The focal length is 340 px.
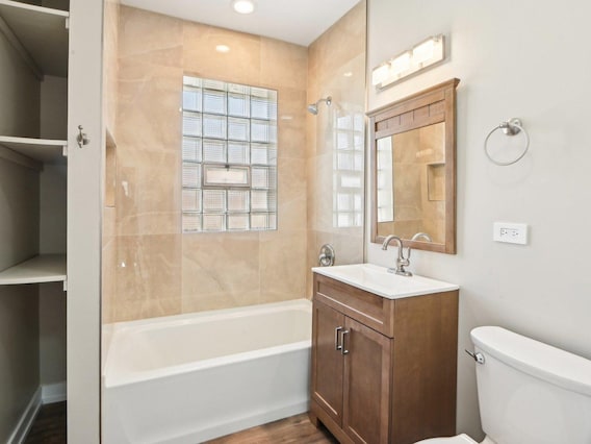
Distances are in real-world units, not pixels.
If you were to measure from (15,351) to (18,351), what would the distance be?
62 millimetres

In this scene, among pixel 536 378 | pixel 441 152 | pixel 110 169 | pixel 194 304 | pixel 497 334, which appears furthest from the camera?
pixel 194 304

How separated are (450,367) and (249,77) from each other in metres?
2.52

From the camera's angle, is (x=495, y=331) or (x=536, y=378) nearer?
(x=536, y=378)

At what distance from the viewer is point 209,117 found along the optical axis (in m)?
2.71

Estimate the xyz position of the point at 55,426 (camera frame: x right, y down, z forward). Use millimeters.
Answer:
(-1449, 1233, 1969)

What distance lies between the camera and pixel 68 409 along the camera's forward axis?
144 centimetres

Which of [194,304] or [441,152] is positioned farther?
[194,304]

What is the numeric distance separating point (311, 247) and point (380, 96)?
1.39 m

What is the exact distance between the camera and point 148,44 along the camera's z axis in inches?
96.6

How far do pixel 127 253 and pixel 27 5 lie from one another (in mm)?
1567

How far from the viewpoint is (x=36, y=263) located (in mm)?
1802

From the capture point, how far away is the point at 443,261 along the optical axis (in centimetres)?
179

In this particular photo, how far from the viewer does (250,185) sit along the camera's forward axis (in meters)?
2.87

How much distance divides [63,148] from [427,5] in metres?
2.02

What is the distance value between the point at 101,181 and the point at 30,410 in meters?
1.60

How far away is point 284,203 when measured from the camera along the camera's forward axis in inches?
118

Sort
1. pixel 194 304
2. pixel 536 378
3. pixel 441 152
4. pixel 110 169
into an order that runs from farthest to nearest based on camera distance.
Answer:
1. pixel 194 304
2. pixel 110 169
3. pixel 441 152
4. pixel 536 378

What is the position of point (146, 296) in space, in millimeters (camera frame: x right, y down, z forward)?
(-1132, 563, 2496)

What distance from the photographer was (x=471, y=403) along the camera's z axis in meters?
1.61

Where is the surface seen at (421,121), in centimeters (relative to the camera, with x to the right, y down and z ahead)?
(70, -56, 188)

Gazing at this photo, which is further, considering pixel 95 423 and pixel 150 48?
pixel 150 48

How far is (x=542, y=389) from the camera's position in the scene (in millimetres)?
1098
